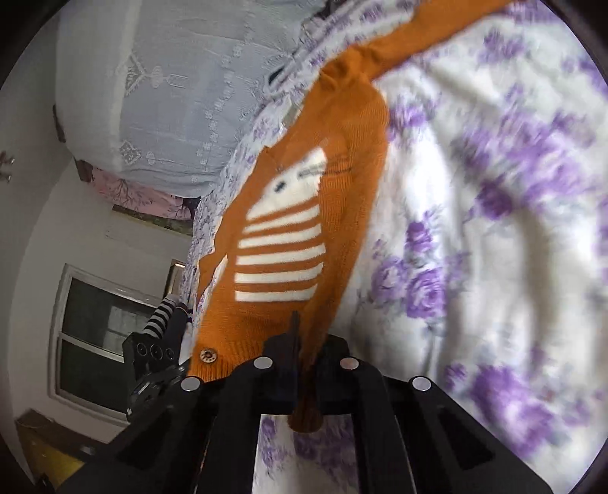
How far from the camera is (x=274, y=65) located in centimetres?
52.0

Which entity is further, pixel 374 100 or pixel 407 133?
pixel 374 100

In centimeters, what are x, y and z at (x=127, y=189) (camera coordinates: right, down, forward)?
(-133.1, -50.7, 130.7)

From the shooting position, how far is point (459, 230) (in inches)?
3.29

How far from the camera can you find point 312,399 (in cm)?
8.8

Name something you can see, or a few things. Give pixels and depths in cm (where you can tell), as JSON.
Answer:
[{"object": "dark window", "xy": [99, 331]}, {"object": "cardigan", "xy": [304, 236], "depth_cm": 14.2}]

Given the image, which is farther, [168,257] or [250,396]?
[168,257]

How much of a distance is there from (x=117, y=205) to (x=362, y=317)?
2.11 metres

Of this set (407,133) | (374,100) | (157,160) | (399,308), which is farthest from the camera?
(157,160)

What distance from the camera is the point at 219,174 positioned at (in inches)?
36.42

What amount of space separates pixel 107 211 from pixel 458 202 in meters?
2.21

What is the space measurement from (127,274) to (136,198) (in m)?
0.60

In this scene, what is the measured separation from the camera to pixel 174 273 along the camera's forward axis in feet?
5.40

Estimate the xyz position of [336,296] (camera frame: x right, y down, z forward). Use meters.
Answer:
(0.015, 0.019, 0.112)

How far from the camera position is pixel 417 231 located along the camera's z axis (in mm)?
101

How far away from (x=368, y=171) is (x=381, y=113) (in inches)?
2.06

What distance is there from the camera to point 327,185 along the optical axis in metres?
0.14

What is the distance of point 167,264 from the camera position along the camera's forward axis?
1662 millimetres
